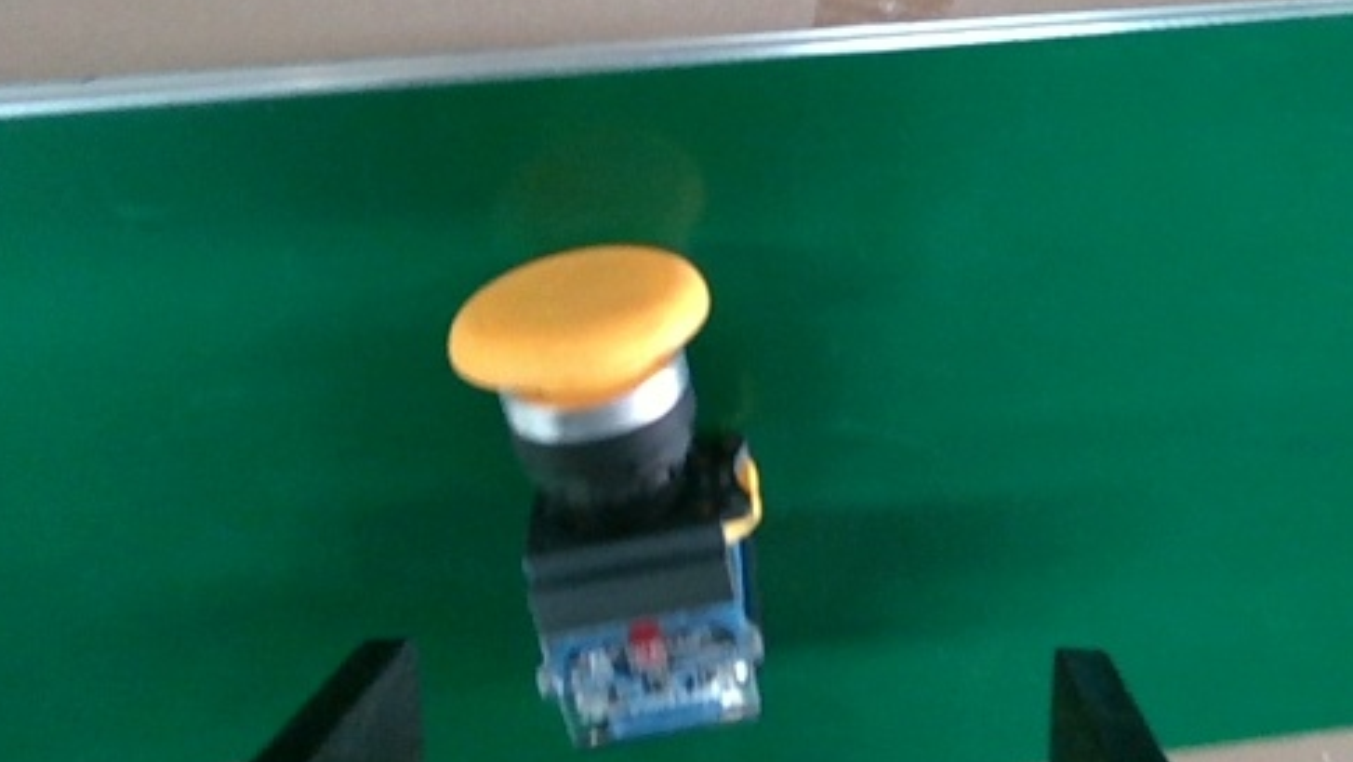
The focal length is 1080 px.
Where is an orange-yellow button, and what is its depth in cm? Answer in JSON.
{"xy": [576, 327], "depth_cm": 16.0}
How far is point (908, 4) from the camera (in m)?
0.239
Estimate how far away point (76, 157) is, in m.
0.165
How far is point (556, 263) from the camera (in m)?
0.176
